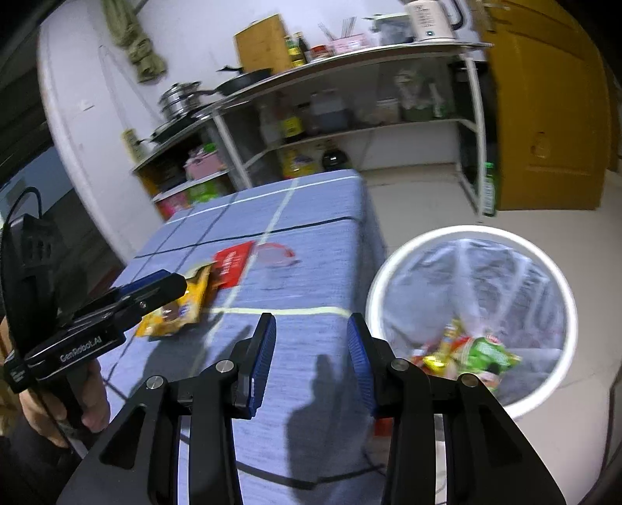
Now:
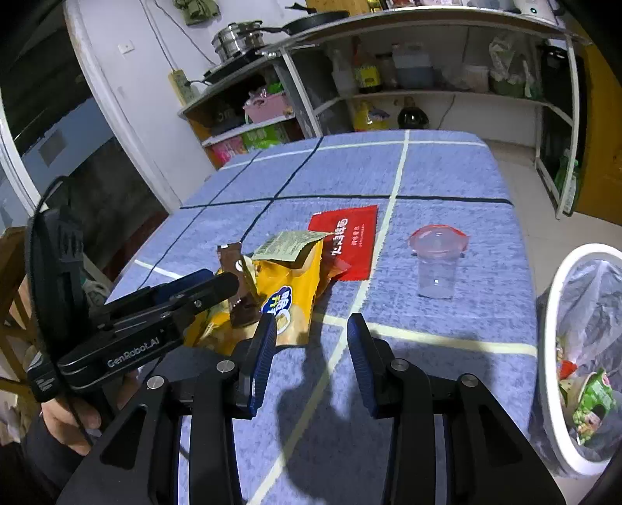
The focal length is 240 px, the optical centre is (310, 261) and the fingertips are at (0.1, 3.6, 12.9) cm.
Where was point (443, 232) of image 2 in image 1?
[270, 248]
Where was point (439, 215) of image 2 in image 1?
[291, 238]
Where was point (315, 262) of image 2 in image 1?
[204, 277]
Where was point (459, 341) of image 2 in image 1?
[282, 310]
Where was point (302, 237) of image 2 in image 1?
[202, 265]
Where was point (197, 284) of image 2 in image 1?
[145, 286]
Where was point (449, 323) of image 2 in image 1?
[279, 301]
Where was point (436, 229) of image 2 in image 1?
[268, 248]
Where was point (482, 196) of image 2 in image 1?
[329, 218]
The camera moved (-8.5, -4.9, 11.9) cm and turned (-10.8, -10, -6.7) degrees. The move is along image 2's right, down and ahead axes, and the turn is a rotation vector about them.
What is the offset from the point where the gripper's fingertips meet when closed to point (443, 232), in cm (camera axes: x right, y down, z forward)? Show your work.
Same point in image 1: (270, 248)
Lens distortion: too large to triangulate
Depth by eye ≈ 14.4 cm
Right of the camera ≈ 9.1 cm
Down from the camera ≈ -2.0 cm
From the fingertips = (right, down, depth) - fingertips = (9.1, -2.0, 14.4) - (0.1, 3.6, 12.9) = (9.0, -5.6, 1.5) cm
Would closing now pinch that exact spot? no
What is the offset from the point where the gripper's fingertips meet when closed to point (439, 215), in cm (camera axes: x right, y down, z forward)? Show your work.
Same point in image 1: (291, 238)
Lens distortion: too large to triangulate
Depth by eye ≈ 20.5 cm
Right of the camera ≈ 12.5 cm
Down from the camera ≈ -4.4 cm
From the fingertips = (right, down, depth) - fingertips = (12.5, -4.4, 20.5) - (0.1, 3.6, 12.9) = (12.4, -8.0, 7.6) cm
Would closing now pinch that exact spot? no
